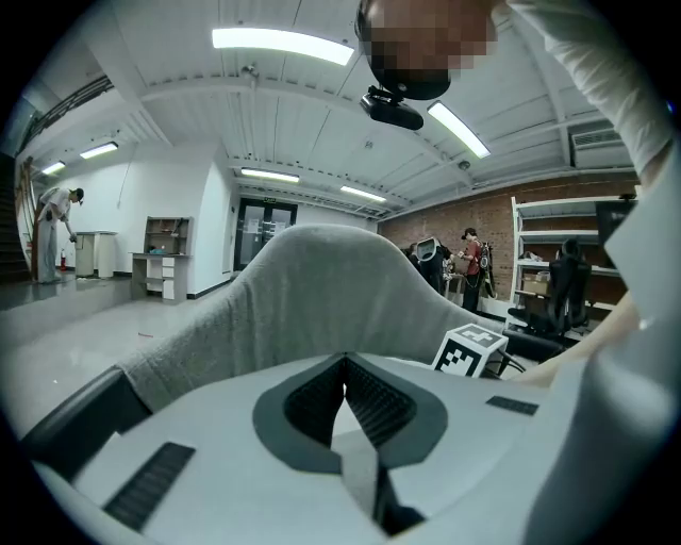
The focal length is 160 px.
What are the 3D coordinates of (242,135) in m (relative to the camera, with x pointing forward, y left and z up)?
(2.052, 1.731, 2.429)

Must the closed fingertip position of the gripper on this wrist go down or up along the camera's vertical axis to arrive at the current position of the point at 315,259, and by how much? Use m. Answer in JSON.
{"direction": "up", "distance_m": 0.077}

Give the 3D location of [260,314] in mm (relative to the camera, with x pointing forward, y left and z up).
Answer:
(211, 114, -60)

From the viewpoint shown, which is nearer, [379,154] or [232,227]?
[379,154]

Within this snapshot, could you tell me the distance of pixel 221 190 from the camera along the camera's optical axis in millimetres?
2759

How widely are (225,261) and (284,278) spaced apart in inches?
178.44

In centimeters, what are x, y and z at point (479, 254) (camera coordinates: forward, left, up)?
(213.3, -229.0, 28.8)

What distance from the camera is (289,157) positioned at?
284.8 cm

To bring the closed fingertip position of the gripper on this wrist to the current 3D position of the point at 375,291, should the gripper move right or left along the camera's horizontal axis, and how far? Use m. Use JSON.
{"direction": "right", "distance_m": 0.060}

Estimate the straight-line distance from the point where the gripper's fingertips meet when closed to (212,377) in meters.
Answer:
0.169

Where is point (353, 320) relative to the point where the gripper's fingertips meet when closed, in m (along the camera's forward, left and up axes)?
(0.178, -0.018, -0.036)

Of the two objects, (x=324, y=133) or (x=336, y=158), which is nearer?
(x=324, y=133)

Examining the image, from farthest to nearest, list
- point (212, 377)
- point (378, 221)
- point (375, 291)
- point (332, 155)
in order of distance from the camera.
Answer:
point (378, 221), point (332, 155), point (375, 291), point (212, 377)

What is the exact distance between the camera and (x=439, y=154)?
212.5 cm

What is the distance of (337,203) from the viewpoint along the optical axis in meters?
4.638

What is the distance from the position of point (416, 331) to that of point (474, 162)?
3669 mm

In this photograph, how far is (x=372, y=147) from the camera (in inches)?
95.77

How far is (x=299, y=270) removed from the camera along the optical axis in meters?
0.265

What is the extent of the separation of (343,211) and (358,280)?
5.006 meters

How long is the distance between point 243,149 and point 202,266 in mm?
2427

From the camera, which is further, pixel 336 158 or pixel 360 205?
pixel 360 205

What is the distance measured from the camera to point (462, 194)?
2869 mm

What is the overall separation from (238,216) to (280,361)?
16.623 feet

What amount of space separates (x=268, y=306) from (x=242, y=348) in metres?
0.071

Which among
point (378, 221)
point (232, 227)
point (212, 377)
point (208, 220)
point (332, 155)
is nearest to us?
point (212, 377)

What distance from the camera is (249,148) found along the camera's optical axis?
96.54 inches

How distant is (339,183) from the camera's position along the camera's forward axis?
367.7 cm
